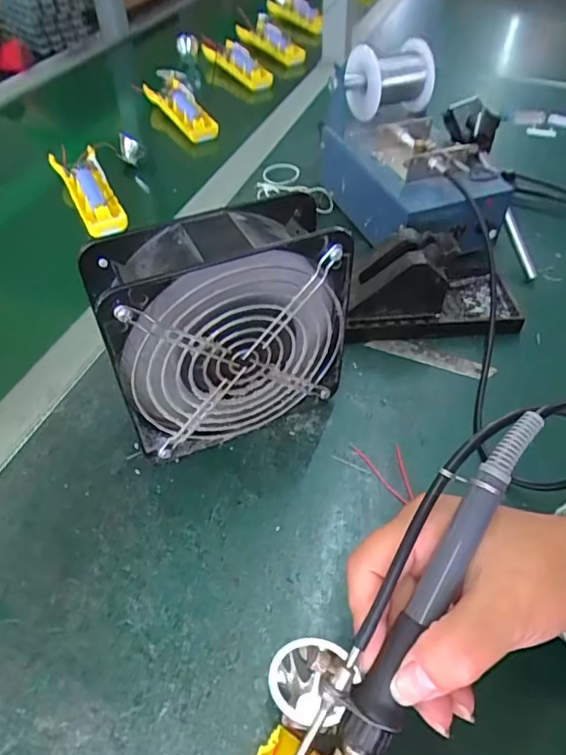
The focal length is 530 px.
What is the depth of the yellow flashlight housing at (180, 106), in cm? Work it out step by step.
Endpoints: (144, 83), (204, 143)
Physical span ≈ 12.2 cm
Span in the image = √((204 - 144)² + (143 - 83)²) = 85 px
Depth = focal length · physical span / span in the image = 530 · 12.2 / 85 = 76.1 cm
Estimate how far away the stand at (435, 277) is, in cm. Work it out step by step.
Endpoints: (346, 325), (523, 315)
Physical span ≈ 15.2 cm
Span in the image = √((523 - 346)² + (325 - 315)²) = 177 px
Depth = focal length · physical span / span in the image = 530 · 15.2 / 177 = 45.5 cm
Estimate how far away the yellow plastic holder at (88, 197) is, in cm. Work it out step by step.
Endpoints: (53, 154), (95, 238)
Physical span ≈ 10.6 cm
Span in the image = √((95 - 53)² + (238 - 154)²) = 94 px
Depth = focal length · physical span / span in the image = 530 · 10.6 / 94 = 59.8 cm
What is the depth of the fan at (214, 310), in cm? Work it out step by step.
Endpoints: (98, 330), (353, 242)
Physical span ≈ 17.4 cm
Span in the image = √((353 - 98)² + (330 - 242)²) = 270 px
Depth = focal length · physical span / span in the image = 530 · 17.4 / 270 = 34.2 cm
